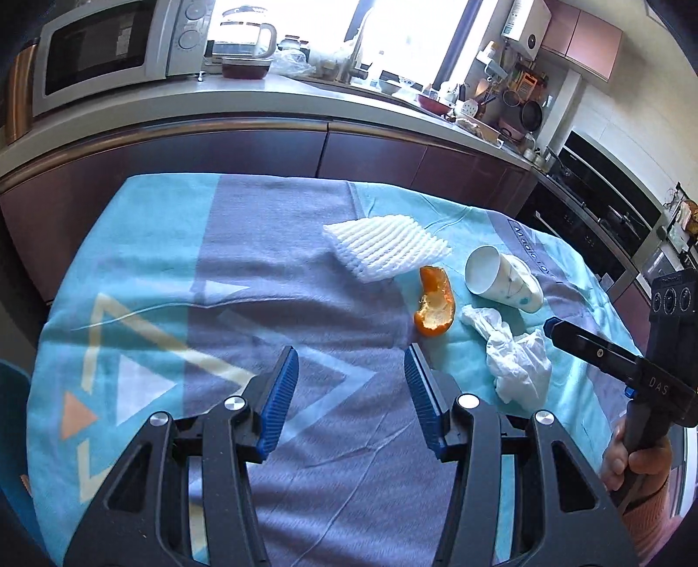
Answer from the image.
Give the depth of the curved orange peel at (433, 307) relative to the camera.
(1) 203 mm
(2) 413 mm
(1)

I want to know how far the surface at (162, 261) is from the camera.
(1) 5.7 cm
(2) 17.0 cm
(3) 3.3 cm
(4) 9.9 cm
(2)

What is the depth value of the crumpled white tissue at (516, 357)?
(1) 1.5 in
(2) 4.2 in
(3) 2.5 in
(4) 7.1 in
(4)

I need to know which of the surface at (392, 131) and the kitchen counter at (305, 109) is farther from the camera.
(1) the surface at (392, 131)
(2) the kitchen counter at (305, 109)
(1)

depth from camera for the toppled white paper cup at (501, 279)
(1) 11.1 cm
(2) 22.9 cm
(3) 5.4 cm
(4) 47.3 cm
(2)

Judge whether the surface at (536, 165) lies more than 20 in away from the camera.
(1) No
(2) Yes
(2)

